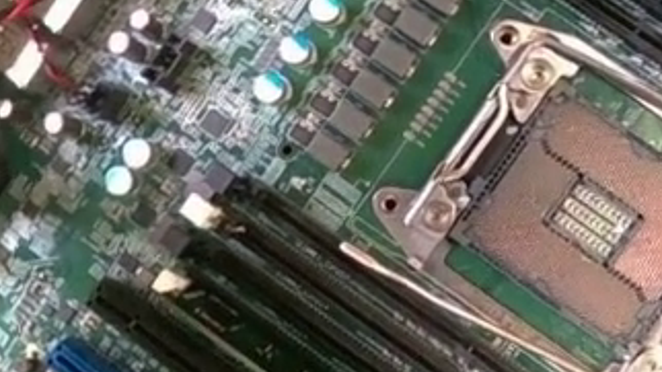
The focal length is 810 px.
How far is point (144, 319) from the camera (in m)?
0.221
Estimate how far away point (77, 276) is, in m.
0.233
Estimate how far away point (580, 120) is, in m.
0.216
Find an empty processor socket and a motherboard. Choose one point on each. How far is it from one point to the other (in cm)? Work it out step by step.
Empty processor socket: pixel (591, 210), depth ≈ 21.7 cm
Motherboard: pixel (334, 46), depth ≈ 22.5 cm
Offset across the image ≈ 8.3 cm
Depth offset = 22.5 - 21.7 = 0.8 cm
Straight-line distance = sqrt(offset across the image^2 + depth offset^2) = sqrt(8.3^2 + 0.8^2) = 8.3 cm
